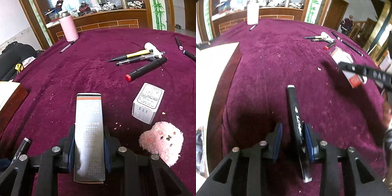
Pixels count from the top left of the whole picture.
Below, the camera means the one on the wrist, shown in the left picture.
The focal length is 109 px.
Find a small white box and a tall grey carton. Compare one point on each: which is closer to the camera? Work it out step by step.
Small white box: pixel (147, 102), depth ≈ 12.8 cm
Tall grey carton: pixel (89, 130), depth ≈ 10.0 cm
Compare the depths: 10.0 < 12.8
Closer: tall grey carton
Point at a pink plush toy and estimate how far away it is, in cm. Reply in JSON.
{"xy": [162, 141], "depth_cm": 9.5}
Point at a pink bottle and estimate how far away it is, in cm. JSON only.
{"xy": [68, 27], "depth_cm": 45.0}
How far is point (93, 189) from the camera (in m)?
0.103
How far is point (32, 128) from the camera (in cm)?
19.7
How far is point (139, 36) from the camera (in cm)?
36.1
